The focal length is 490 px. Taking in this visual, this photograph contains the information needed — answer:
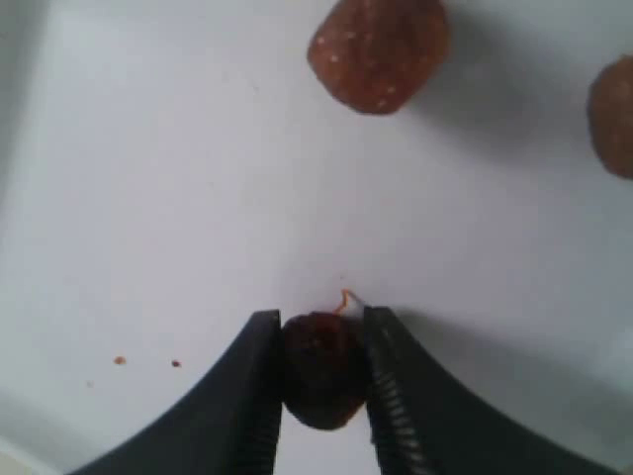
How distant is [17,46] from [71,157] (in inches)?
1.17

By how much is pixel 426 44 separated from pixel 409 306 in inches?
2.68

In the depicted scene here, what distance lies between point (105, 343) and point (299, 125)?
97 mm

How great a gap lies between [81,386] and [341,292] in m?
0.099

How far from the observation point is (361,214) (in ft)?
0.391

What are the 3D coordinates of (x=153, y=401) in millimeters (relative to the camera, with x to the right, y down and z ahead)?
(-52, 60, 159)

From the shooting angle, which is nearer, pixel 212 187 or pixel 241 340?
pixel 241 340

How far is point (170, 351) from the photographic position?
0.150 m

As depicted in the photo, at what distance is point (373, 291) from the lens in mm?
127

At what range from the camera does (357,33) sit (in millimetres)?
81

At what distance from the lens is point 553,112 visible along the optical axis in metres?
0.101

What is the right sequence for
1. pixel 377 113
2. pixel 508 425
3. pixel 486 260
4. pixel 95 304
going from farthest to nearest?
pixel 95 304 → pixel 486 260 → pixel 377 113 → pixel 508 425

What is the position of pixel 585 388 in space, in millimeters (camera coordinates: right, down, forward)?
(68, 43, 123)

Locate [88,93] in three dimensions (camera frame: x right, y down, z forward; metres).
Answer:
(-0.057, -0.031, 0.124)

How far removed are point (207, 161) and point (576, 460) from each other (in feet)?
0.318

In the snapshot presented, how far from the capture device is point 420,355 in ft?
0.304

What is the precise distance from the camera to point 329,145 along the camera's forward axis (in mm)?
115

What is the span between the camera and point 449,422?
0.234ft

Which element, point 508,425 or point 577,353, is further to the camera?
point 577,353

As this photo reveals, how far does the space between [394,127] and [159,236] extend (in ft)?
0.232

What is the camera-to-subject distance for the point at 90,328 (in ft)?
0.505

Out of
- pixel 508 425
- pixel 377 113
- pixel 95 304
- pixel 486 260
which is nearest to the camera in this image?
pixel 508 425
